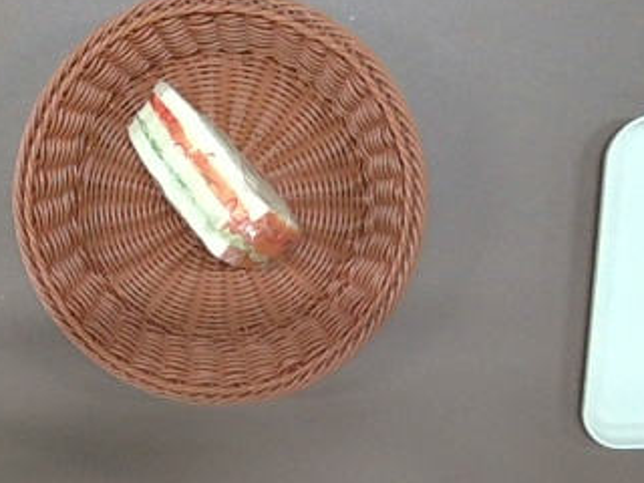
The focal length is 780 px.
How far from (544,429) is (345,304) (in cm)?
21.1

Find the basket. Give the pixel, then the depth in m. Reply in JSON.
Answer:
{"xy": [99, 288], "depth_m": 0.590}

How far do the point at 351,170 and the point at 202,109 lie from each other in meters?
0.119

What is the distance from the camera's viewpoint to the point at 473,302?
64.5 centimetres

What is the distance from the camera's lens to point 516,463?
0.669 meters

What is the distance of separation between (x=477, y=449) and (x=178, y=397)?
26.1 cm

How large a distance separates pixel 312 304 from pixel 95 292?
0.169 m

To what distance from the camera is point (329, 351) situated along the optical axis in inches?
22.99

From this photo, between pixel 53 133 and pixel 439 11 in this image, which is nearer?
pixel 53 133

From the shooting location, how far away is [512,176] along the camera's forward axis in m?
0.633

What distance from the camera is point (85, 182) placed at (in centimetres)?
58.6

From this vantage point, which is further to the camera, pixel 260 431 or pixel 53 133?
pixel 260 431

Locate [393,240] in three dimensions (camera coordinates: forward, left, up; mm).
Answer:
(583, -50, 0)

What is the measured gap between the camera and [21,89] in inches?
22.94

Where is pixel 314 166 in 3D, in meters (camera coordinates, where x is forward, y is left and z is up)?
(0.600, 0.007, 0.055)

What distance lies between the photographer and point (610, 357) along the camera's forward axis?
2.170 ft

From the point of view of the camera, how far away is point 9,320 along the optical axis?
1.987 ft

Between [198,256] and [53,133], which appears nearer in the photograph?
[53,133]
